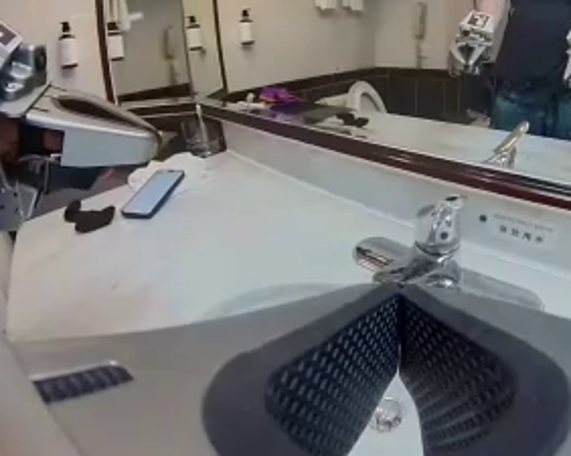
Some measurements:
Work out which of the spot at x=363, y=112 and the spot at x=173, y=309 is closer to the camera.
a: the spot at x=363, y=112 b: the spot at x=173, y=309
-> b: the spot at x=173, y=309
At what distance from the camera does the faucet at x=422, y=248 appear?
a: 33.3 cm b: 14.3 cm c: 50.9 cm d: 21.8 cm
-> a: 33.3 cm
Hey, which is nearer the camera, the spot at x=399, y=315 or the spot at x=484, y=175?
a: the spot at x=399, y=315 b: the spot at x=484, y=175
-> a: the spot at x=399, y=315
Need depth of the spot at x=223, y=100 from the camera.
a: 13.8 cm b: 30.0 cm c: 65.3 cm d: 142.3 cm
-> d: 142.3 cm
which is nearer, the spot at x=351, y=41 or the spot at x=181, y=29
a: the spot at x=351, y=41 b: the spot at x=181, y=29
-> b: the spot at x=181, y=29
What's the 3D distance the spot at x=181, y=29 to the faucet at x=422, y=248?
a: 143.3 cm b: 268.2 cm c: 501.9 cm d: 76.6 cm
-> a: 143.3 cm
